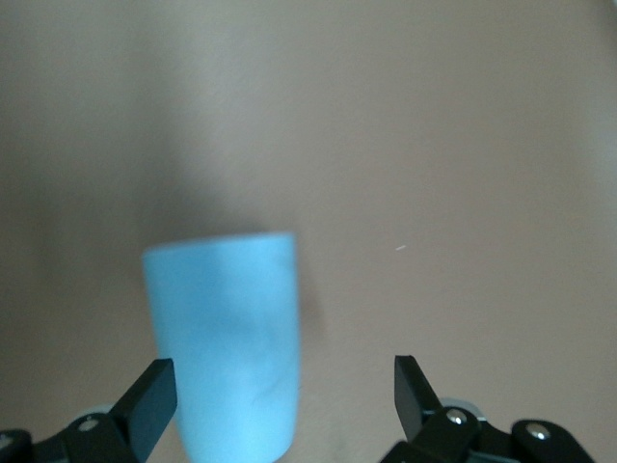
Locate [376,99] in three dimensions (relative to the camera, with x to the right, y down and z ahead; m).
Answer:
(0.050, -0.103, 0.286)

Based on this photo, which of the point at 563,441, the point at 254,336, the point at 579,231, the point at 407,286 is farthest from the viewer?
the point at 579,231

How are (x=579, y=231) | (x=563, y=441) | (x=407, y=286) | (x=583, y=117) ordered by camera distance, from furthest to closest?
(x=583, y=117)
(x=579, y=231)
(x=407, y=286)
(x=563, y=441)

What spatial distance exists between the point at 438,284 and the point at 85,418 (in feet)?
0.721

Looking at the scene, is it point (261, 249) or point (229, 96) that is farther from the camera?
point (229, 96)

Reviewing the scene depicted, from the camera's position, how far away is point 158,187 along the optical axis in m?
0.237

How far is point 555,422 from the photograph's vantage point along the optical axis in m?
0.258

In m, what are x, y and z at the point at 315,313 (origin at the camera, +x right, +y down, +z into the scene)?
(0.003, 0.051, 0.240)

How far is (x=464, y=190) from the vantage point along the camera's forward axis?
284 millimetres

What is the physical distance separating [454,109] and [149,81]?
0.231 metres

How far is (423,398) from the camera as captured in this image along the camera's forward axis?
11.8cm

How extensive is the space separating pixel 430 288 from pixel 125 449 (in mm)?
215

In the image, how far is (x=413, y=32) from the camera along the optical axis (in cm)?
30.9

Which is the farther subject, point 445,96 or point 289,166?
point 445,96

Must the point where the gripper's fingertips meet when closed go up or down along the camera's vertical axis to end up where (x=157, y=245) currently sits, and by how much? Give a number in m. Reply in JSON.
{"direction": "up", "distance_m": 0.052}

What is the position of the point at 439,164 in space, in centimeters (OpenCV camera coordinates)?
(9.8, -5.2, 28.5)

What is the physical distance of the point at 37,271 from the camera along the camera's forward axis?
0.211 m

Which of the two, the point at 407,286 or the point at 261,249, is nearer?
the point at 261,249

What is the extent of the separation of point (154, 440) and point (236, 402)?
0.206 feet

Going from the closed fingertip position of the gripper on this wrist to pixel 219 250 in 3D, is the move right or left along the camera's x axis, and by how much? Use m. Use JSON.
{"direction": "left", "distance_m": 0.035}

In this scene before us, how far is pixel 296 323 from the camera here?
0.743 ft

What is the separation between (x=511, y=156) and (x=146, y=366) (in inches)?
12.00

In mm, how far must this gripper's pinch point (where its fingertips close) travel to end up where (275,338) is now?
39

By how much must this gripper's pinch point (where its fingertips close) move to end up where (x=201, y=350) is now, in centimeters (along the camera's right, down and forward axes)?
(-4.4, -0.1, 2.2)

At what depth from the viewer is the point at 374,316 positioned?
24.8cm

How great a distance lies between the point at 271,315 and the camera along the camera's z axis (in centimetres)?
19.9

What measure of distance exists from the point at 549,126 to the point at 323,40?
8.10 inches
